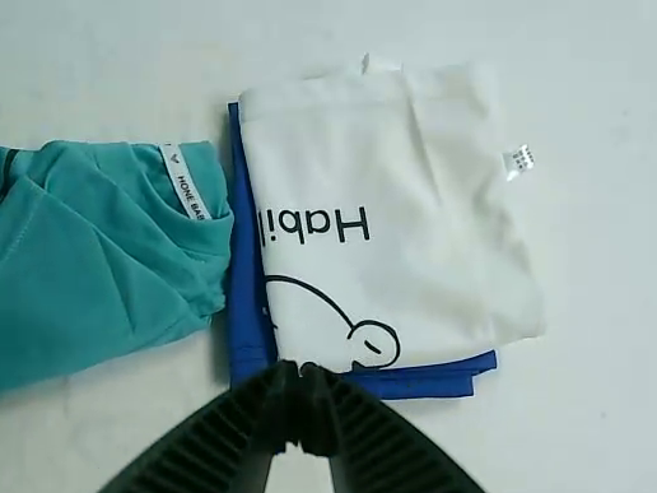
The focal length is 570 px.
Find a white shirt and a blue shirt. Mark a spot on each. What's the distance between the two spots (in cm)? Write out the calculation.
White shirt: pixel (387, 243), depth ≈ 30.2 cm
Blue shirt: pixel (250, 320), depth ≈ 29.2 cm
Gap across the image ≈ 8.1 cm
Depth gap = 30.2 − 29.2 = 1.0 cm
Distance = √(gap across the image² + depth gap²) = √(8.1² + 1.0²) = 8.2 cm
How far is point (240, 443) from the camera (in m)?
0.106
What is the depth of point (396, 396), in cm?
30.2
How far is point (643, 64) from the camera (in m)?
0.404
